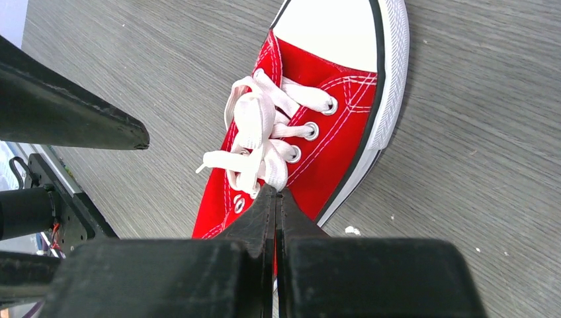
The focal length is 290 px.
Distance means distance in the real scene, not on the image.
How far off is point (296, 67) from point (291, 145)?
4.3cm

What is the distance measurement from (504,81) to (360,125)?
2.92 inches

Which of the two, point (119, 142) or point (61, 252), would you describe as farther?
point (61, 252)

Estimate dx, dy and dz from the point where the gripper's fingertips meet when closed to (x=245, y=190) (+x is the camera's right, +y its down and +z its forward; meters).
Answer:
(-0.018, 0.001, 0.015)

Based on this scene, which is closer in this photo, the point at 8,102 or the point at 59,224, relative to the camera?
the point at 8,102

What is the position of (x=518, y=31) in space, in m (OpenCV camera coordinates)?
(0.115, -0.062, 0.137)

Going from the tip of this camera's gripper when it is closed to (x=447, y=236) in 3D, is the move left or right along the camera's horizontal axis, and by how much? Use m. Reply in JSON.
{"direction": "right", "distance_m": 0.095}

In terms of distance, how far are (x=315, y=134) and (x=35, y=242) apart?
1.686 feet

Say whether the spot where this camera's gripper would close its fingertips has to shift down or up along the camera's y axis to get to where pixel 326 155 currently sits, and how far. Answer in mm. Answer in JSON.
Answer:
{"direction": "up", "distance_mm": 19}

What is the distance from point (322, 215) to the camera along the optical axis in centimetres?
16.7

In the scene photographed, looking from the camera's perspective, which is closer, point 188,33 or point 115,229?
point 188,33

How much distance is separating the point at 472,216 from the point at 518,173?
0.03 m

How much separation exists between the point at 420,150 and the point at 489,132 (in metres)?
0.03

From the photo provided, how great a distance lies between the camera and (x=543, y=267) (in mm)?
137

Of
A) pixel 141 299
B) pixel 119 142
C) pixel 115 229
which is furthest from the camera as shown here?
pixel 115 229

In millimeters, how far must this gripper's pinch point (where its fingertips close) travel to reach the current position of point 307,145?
30

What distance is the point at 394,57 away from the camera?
13.7 cm

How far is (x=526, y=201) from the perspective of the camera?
0.14m

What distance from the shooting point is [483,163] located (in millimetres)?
147

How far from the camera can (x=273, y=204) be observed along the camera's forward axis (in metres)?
0.11

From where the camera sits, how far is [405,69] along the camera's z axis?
0.15 metres

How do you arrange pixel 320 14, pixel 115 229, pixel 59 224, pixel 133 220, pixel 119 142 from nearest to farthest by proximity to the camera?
pixel 119 142 → pixel 320 14 → pixel 133 220 → pixel 115 229 → pixel 59 224

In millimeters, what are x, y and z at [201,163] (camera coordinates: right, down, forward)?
(-72, 3, 256)

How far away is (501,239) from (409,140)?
0.223 ft

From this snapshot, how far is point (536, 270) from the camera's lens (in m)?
0.14

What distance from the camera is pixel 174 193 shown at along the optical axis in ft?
0.91

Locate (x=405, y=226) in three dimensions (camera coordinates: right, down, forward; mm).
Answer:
(73, 40, 169)
